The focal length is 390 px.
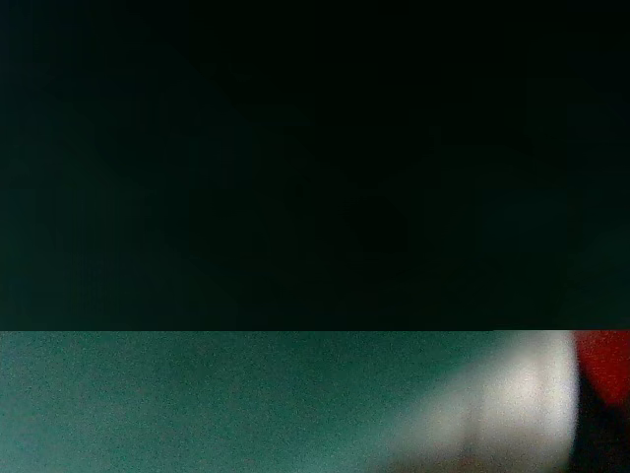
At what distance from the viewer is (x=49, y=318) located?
8.7 cm

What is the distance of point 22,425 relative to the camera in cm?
8.3

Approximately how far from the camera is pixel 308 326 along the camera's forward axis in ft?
0.29

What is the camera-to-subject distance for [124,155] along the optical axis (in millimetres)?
91

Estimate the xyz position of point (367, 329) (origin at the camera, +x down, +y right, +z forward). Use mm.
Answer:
(21, 12, 90)

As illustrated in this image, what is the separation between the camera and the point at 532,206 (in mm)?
95

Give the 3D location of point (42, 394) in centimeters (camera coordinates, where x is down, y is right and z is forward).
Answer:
(3.5, -6.0, 8.4)

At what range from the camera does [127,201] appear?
0.09 meters

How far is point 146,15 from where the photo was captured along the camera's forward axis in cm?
9.4

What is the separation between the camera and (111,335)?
87 millimetres

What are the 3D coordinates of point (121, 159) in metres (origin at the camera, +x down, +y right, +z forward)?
(-0.019, -0.046, 0.091)

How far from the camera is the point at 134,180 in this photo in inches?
3.58
